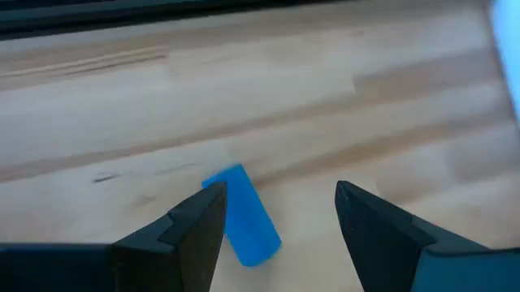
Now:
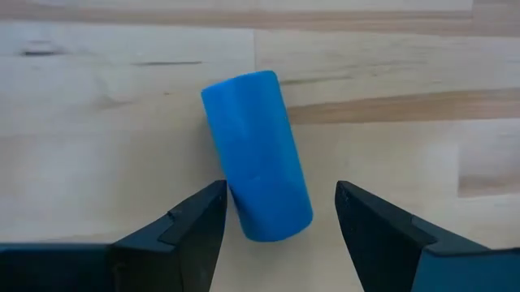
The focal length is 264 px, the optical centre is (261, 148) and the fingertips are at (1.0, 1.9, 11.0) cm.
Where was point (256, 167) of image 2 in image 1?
[238, 220]
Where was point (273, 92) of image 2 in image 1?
[243, 175]
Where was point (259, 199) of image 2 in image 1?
[243, 239]
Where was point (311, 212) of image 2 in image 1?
[277, 241]
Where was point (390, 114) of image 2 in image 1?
[320, 167]
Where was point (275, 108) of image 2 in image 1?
[245, 184]
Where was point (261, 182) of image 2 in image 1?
[242, 229]
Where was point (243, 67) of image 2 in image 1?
[223, 162]
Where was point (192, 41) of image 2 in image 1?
[189, 153]
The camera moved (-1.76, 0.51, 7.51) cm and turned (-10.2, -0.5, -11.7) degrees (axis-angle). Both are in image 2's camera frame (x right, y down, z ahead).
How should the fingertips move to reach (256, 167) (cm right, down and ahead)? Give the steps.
Same point in image 1: (238, 220)
Lens distortion: small
Corrected for the turn = (238, 220) rotated by (10.2, 0.5, 11.7) degrees = (232, 166)
Shift in x = 232 − 256 = -24 px
Pixels from centre = 232 − 261 = -29 px
Depth = (focal length × move right − pixels from centre × move ahead) ÷ shift = (264 × (-1.76) − (-29) × 7.51) ÷ (-24) = (-464.64 − (-217.79)) ÷ (-24) = -246.85 ÷ (-24) = 10.3 cm
Right of the camera = (x − centre x) × depth ÷ focal length = (256 − 261) × 10.3 ÷ 264 = -0.2 cm
Down from the camera = (y − centre y) × depth ÷ focal length = (167 − 148) × 10.3 ÷ 264 = 0.7 cm
Offset = (right, down, depth) − fingertips = (-0.2, 0.7, 10.3) − (1.0, 1.9, 11.0) = (-1.2, -1.2, -0.7) cm
Is that point where the fingertips would close? maybe
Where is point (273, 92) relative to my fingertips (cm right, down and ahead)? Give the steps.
Same point in image 1: (243, 175)
Lens distortion: small
Corrected for the turn = (243, 175) rotated by (10.2, 0.5, 11.7) degrees = (245, 124)
Shift in y = 124 − 92 = 32 px
Pixels from centre = 124 − 148 = -24 px
Depth = (focal length × move down − pixels from centre × move ahead) ÷ shift = (264 × 0.51 − (-24) × 7.51) ÷ 32 = (134.64 − (-180.24)) ÷ 32 = 314.88 ÷ 32 = 9.8 cm
Right of the camera = (x − centre x) × depth ÷ focal length = (273 − 261) × 9.8 ÷ 264 = 0.4 cm
Down from the camera = (y − centre y) × depth ÷ focal length = (92 − 148) × 9.8 ÷ 264 = -2.1 cm
Offset = (right, down, depth) − fingertips = (0.4, -2.1, 9.8) − (1.0, 1.9, 11.0) = (-0.6, -4.0, -1.2) cm
Is that point where the fingertips would close? no
